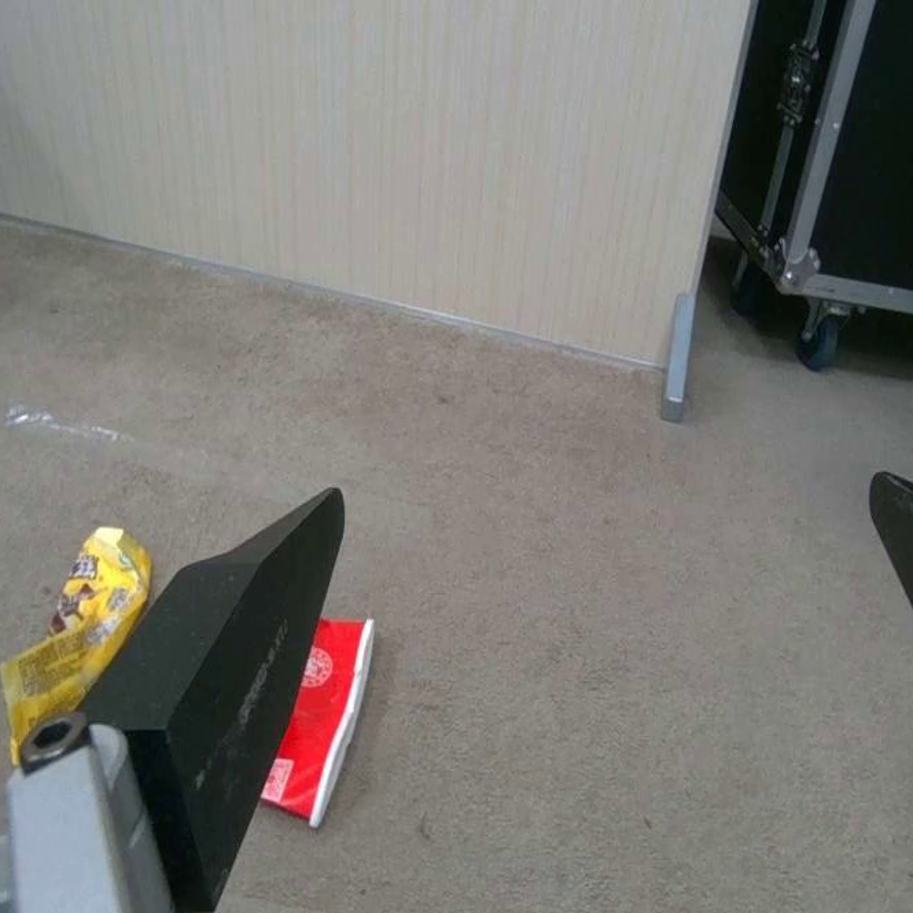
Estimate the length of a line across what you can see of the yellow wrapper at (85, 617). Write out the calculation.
Actual span ≈ 18.8 cm
Endpoints: (9, 730), (137, 542)
Span in the image = √((137 - 9)² + (730 - 542)²) = 227 px
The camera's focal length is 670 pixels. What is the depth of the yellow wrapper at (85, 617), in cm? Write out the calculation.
Depth = focal length × actual span / span in the image = 670 × 18.8 / 227 = 55.5 cm
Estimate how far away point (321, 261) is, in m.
1.108
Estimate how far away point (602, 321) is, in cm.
112.2
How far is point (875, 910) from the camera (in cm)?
55.5
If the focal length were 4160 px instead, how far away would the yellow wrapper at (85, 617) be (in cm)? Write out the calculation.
Depth = focal length × actual span / span in the image = 4160 × 18.8 / 227 = 344.5 cm
